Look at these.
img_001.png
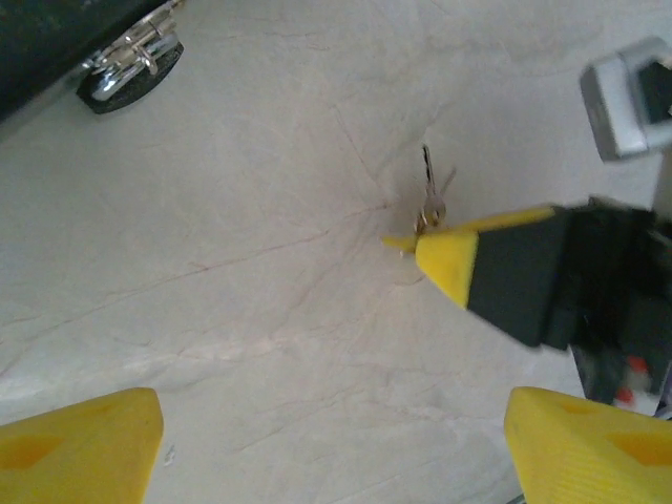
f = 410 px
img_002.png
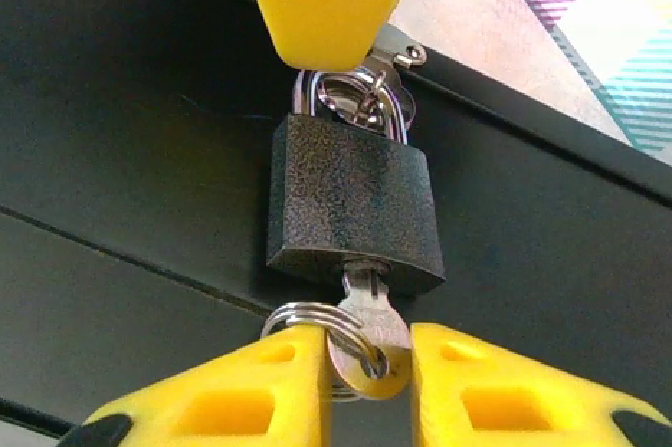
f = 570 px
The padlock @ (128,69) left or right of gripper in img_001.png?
left
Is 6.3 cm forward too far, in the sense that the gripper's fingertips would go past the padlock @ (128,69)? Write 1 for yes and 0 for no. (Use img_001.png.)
1
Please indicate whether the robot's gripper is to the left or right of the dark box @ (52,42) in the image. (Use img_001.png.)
right
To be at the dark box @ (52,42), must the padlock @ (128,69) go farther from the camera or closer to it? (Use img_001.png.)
closer
